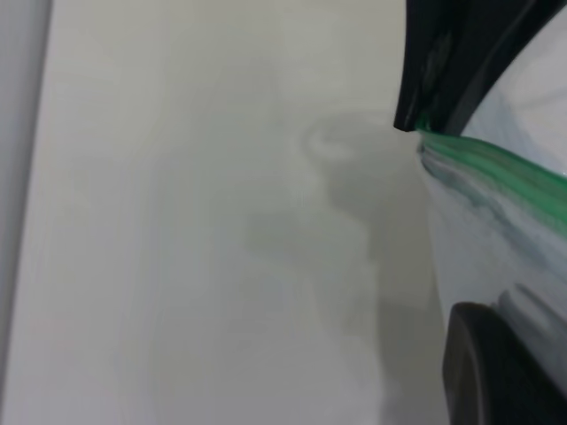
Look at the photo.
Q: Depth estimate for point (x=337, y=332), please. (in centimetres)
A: It's roughly 34.5 cm from the lens.
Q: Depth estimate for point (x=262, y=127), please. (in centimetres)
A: It's roughly 41.2 cm from the lens.
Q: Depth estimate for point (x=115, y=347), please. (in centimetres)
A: It's roughly 35.2 cm from the lens.
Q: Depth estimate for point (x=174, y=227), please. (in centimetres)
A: It's roughly 39.0 cm from the lens.
